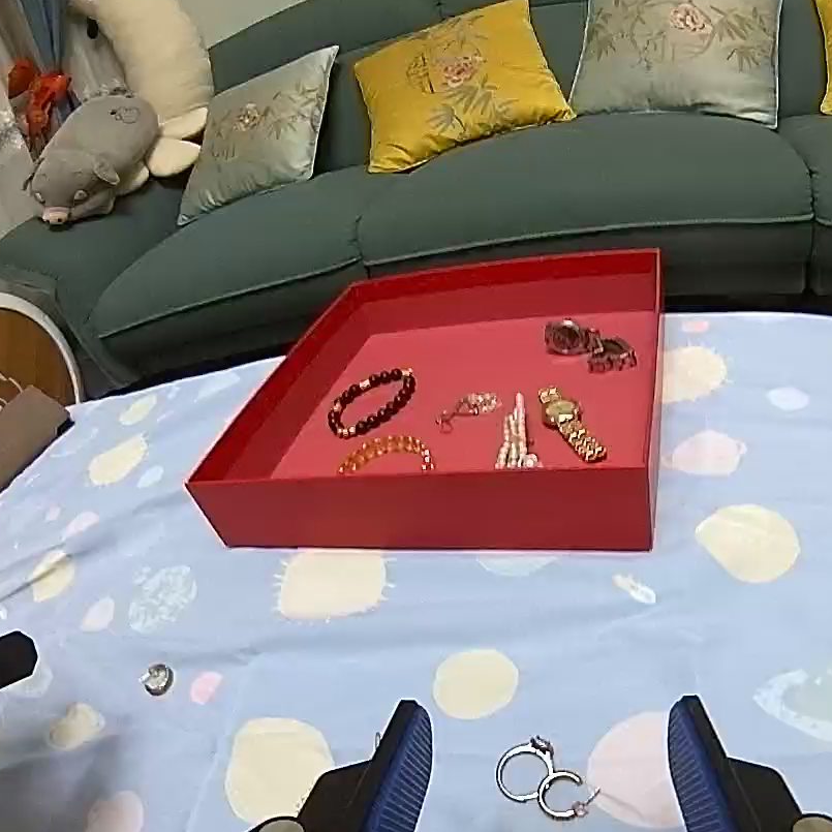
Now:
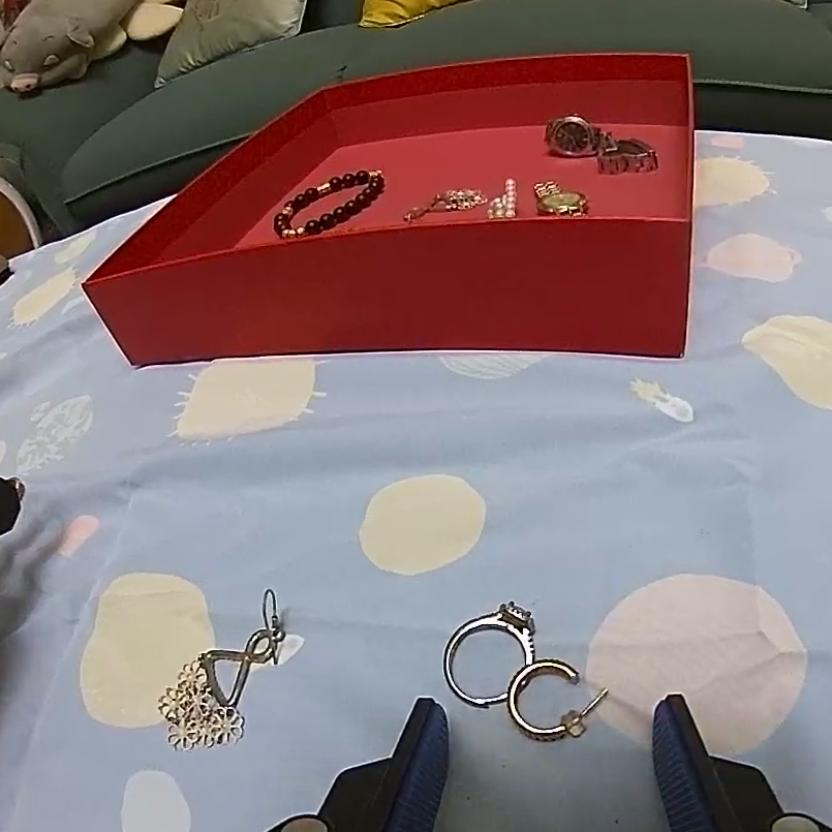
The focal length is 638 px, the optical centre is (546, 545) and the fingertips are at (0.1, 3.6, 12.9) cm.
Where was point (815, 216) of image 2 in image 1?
[762, 401]
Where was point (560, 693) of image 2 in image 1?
[570, 791]
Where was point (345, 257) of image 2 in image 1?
[404, 491]
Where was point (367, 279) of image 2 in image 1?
[421, 507]
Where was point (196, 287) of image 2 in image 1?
[285, 498]
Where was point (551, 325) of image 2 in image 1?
[556, 536]
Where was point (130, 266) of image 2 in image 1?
[225, 473]
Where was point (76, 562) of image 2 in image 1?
[210, 708]
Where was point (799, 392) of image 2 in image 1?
[734, 572]
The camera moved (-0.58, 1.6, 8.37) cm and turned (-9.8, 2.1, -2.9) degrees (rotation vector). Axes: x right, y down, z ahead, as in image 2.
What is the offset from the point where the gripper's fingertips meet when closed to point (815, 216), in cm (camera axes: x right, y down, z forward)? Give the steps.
Same point in image 1: (762, 401)
Lens distortion: too large to triangulate
Depth ≈ 23.8 cm
Right of the camera ≈ 12.0 cm
Down from the camera ≈ -14.7 cm
From the fingertips = (right, down, depth) - fingertips = (12.0, -14.7, 23.8) - (0.1, 3.6, 12.9) = (11.9, -18.3, 10.9) cm
Between the fingers? no
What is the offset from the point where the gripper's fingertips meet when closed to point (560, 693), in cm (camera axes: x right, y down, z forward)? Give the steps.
Same point in image 1: (570, 791)
Lens distortion: small
Without the rotation = (570, 791) rotated by (9.8, -2.1, 2.9) degrees = (537, 673)
Shift in x = 537 - 560 = -23 px
Pixels from centre = 537 - 546 = -9 px
Depth = (focal length * move right - pixels from centre * move ahead) / shift = (638 * (-0.58) - (-9) * 8.37) / (-23) = (-370.04 - (-75.33)) / (-23) = -294.71 / (-23) = 12.8 cm
Right of the camera = (x - centre x) * depth / focal length = (560 - 546) * 12.8 / 638 = 0.3 cm
Down from the camera = (y - centre y) * depth / focal length = (693 - 545) * 12.8 / 638 = 3.0 cm
From the fingertips = (right, down, depth) - fingertips = (0.3, 3.0, 12.8) - (0.1, 3.6, 12.9) = (0.2, -0.6, -0.1) cm
Between the fingers? yes
